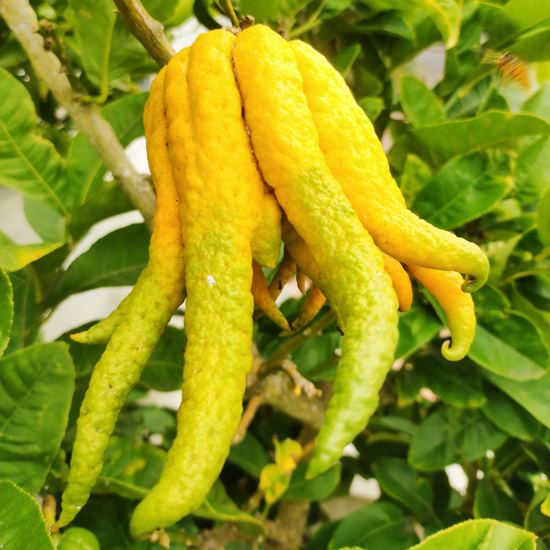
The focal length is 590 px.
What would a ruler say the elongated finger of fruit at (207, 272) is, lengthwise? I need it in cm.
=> about 15.8 cm
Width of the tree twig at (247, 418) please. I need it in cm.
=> about 0.5 cm
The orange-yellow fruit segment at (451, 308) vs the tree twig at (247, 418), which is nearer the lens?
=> the orange-yellow fruit segment
